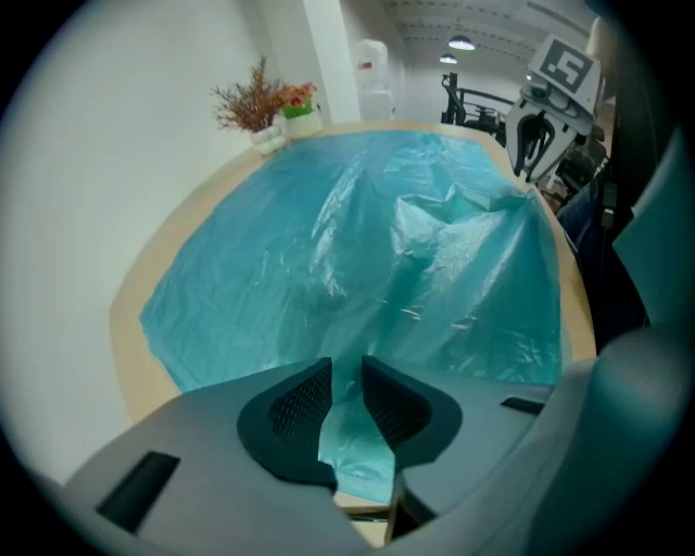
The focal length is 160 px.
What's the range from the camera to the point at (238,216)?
Around 9.7 inches
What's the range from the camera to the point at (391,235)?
Around 6.4 inches
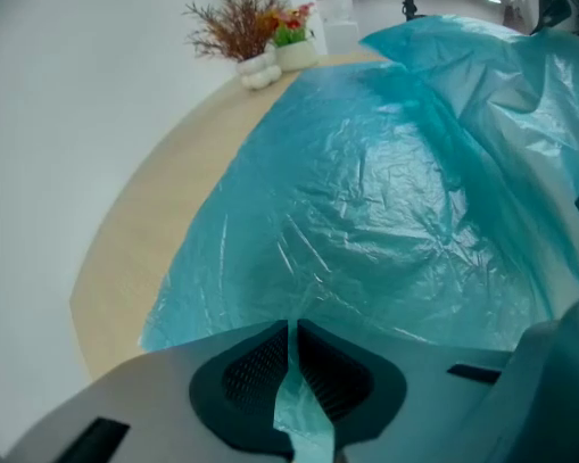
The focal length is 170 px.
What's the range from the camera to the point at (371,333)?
Around 4.0 inches
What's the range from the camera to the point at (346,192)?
Around 5.7 inches
